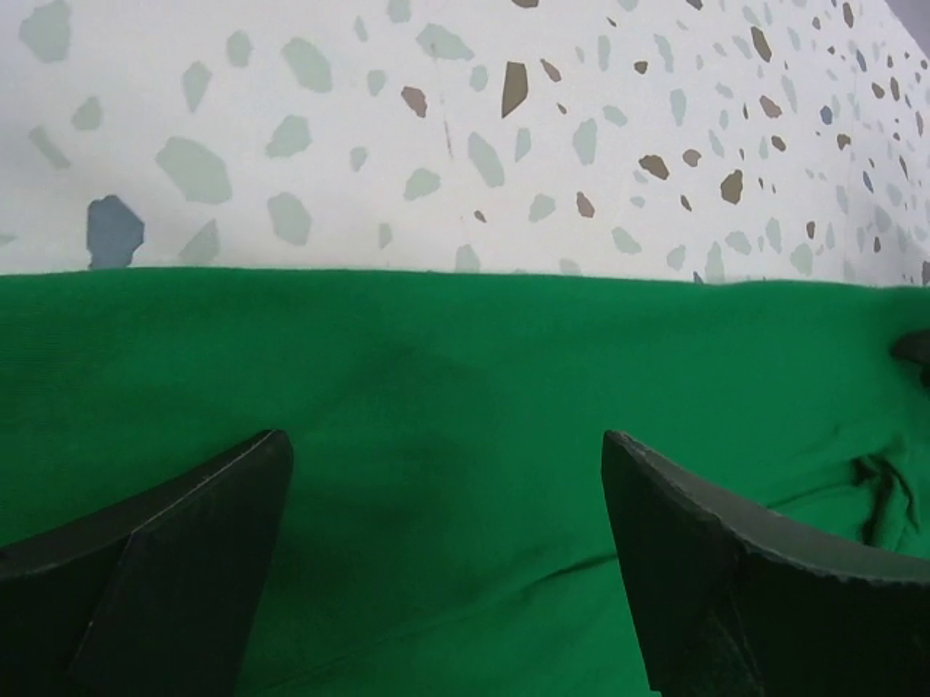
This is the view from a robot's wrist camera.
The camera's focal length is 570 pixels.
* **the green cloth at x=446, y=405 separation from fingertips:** 2.3 cm
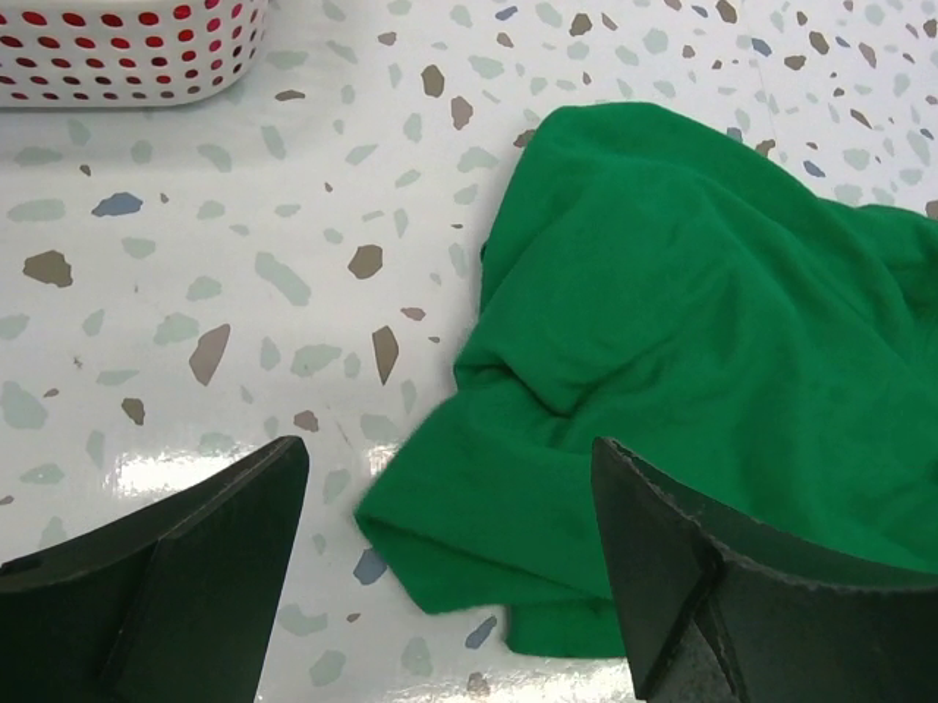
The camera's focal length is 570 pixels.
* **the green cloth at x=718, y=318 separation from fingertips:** 19.5 cm
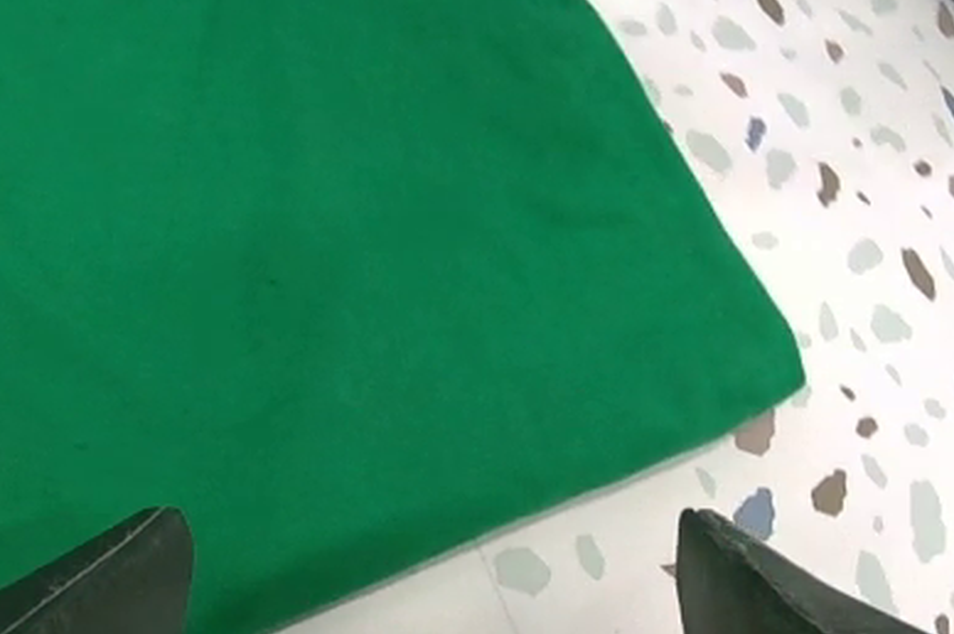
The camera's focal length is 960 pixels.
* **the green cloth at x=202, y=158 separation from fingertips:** 11.8 cm
